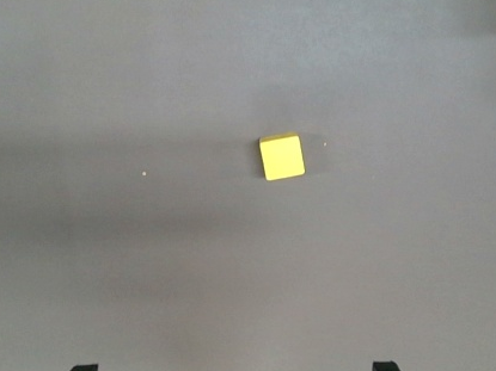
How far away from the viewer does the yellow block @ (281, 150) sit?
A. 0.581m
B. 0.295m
A.

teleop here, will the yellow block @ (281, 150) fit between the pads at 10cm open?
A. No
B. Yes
B.

